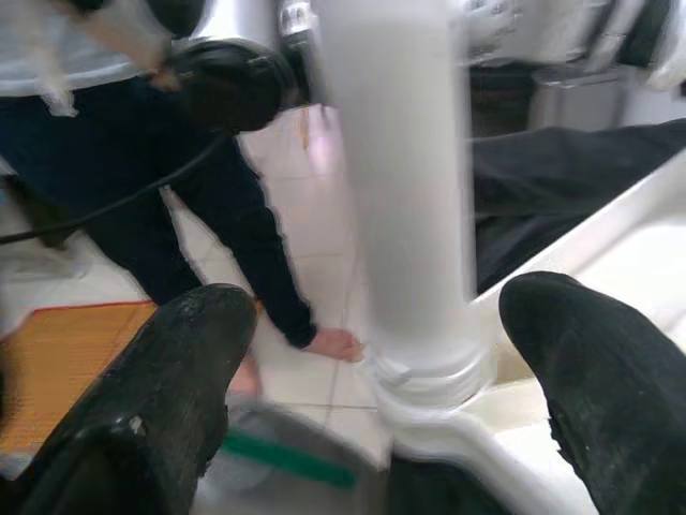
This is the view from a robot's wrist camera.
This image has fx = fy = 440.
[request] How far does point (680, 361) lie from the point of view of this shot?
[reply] Looks like 0.063 m.
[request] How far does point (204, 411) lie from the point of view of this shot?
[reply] Looks like 0.073 m.
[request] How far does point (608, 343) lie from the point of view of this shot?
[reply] Looks like 0.068 m.
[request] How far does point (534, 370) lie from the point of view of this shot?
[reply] Looks like 0.091 m.
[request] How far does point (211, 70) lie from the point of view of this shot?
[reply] Looks like 0.242 m.
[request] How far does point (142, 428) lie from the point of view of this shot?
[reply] Looks like 0.059 m.
